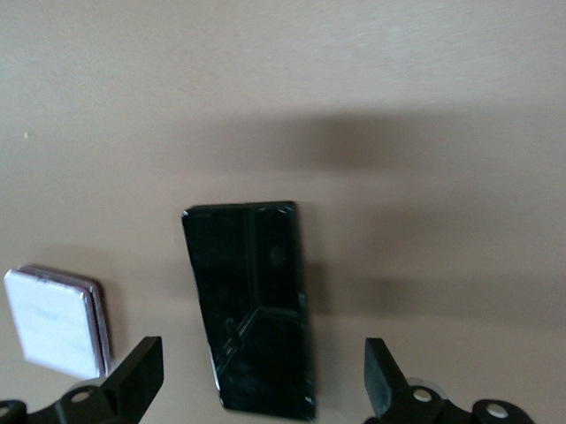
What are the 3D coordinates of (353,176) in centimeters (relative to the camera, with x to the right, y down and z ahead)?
(3.6, -2.1, 18.3)

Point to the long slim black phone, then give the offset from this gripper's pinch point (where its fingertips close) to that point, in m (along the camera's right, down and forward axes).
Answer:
(252, 305), offset (-0.011, -0.006, 0.052)

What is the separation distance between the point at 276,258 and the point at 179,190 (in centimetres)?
7.4

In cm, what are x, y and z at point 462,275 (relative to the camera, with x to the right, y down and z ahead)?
(9.7, 3.3, 18.7)

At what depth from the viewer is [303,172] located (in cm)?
18.9

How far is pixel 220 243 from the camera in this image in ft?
0.680

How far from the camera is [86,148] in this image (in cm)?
21.7

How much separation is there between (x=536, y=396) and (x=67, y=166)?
32.4cm

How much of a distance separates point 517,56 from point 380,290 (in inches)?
5.26

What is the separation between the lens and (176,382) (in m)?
0.271

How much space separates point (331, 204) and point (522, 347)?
0.445ft

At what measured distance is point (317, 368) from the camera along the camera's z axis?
9.20 inches

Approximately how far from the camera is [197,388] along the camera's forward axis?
10.55 inches

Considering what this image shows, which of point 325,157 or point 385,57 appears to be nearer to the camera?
point 385,57

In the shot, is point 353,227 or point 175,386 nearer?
point 353,227

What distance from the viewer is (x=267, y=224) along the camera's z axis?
0.196 meters

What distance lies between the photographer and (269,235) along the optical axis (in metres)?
0.198
